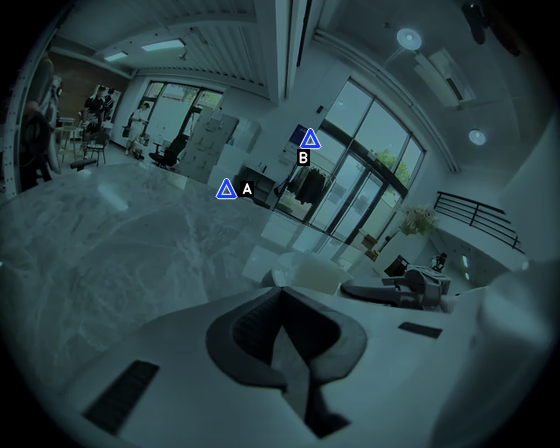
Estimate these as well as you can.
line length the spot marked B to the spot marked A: 2.15m
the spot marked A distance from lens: 2.51m
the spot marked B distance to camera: 2.66m
